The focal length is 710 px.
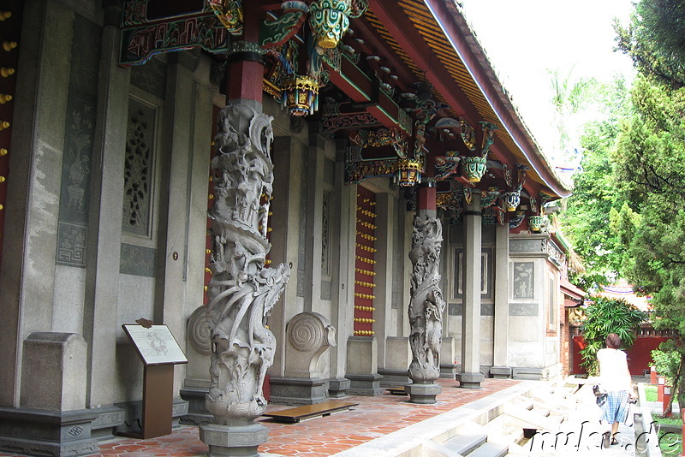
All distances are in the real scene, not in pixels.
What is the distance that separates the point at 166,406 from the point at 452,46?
14.7 ft

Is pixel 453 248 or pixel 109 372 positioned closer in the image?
pixel 109 372

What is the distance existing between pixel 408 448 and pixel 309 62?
355 cm

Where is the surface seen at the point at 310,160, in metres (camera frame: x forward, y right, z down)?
(10.27, -0.46, -0.99)

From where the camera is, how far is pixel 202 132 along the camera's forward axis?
7.77m

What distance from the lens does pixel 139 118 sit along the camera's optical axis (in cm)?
704

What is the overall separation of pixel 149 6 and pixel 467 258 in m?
8.83

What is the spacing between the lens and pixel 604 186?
93.2 ft

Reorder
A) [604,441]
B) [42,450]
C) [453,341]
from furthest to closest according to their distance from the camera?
[453,341], [604,441], [42,450]

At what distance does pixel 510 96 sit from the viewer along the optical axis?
9469 mm

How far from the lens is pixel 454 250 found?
16.6 metres

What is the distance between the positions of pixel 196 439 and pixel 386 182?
25.5 ft

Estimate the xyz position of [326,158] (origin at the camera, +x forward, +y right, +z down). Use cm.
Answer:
(1085, -24, -107)

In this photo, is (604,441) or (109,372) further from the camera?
(604,441)

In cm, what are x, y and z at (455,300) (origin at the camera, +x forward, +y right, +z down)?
(1642, 260, 167)

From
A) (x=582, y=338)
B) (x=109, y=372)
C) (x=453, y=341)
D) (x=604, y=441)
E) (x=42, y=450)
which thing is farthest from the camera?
(x=582, y=338)

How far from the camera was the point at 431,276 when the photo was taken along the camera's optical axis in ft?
32.6

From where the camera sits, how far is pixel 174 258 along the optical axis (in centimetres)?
720

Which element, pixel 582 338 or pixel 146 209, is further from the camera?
pixel 582 338

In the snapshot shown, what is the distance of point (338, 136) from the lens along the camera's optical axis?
11102 millimetres

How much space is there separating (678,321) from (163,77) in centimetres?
884

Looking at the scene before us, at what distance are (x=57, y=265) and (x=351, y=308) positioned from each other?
6328 millimetres

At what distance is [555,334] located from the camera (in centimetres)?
1928
